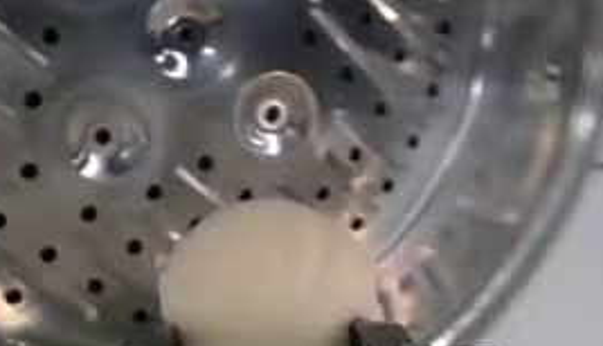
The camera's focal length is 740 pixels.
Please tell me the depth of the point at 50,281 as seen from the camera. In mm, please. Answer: 291 millimeters from the camera.
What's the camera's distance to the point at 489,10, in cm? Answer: I'd say 33.6 centimeters.
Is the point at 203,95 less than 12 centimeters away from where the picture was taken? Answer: No.
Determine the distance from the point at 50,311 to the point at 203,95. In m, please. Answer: Roughly 0.108 meters in a straight line.
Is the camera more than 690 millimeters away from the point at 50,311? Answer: No.
